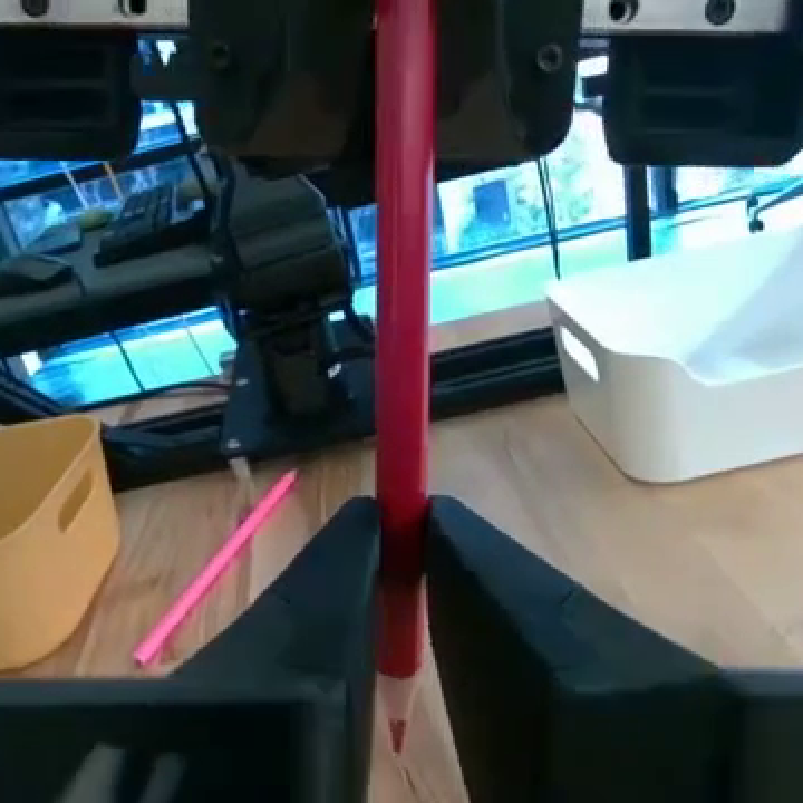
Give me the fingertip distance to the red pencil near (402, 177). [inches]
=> 2.0 inches
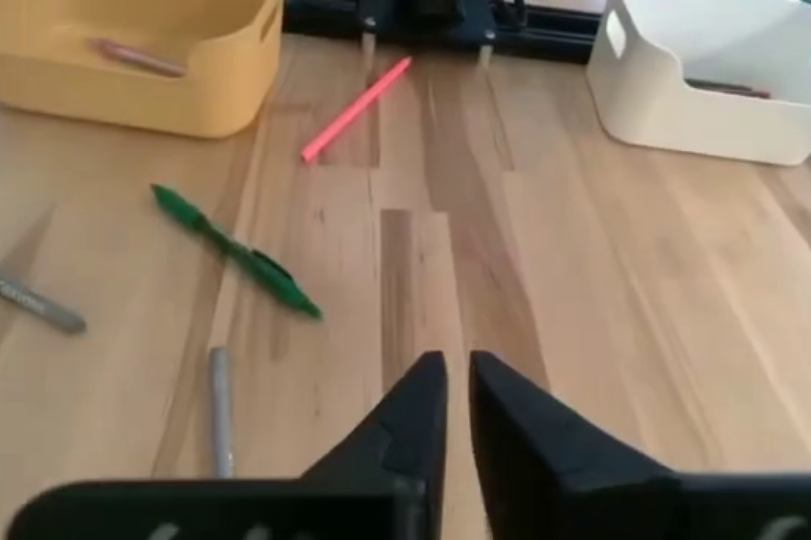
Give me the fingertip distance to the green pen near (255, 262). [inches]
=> 7.9 inches
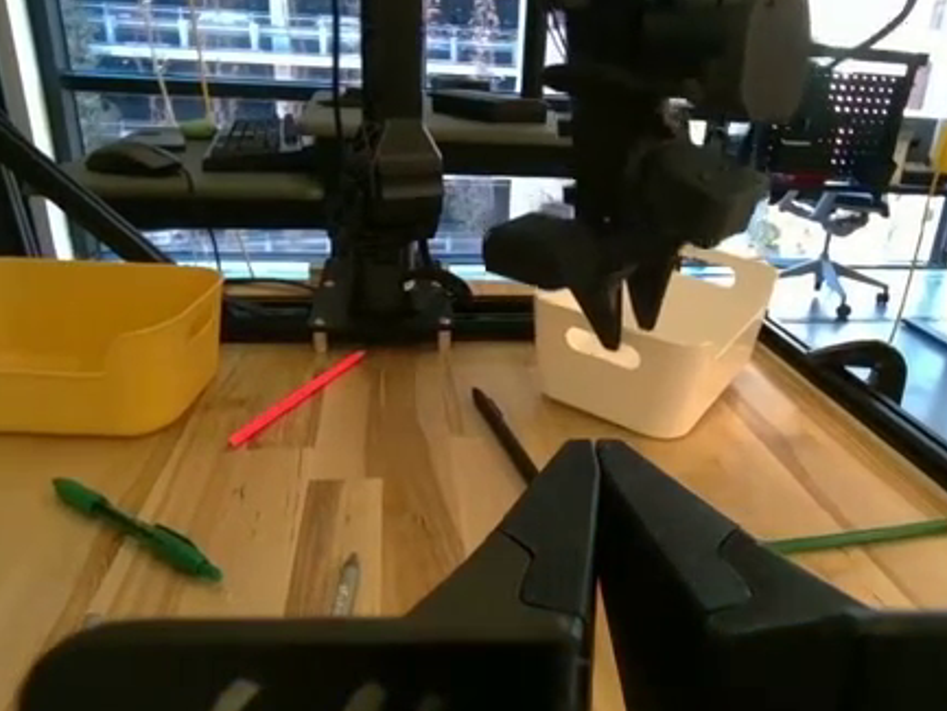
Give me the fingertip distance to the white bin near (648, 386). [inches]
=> 15.2 inches
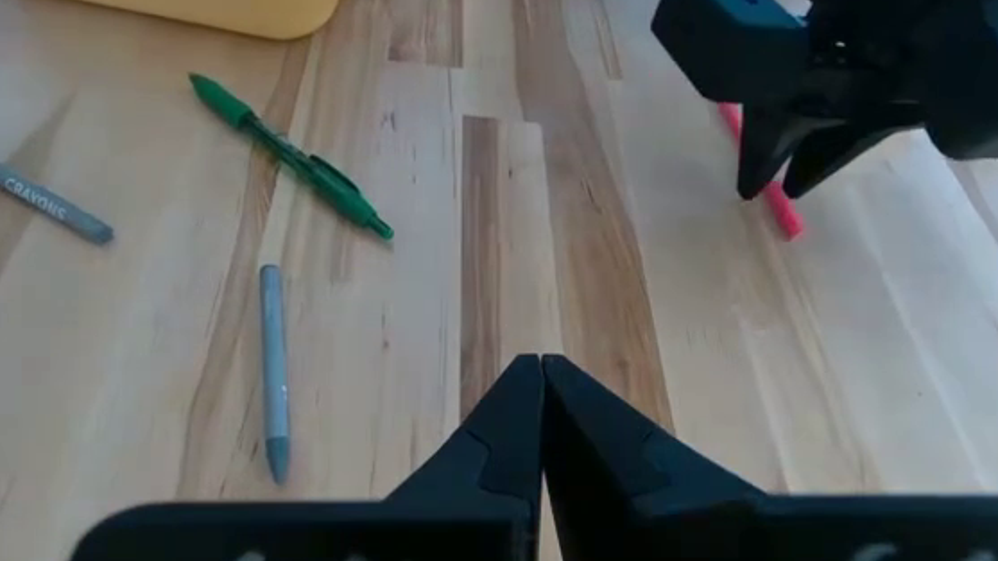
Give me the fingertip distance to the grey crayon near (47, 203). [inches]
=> 9.5 inches
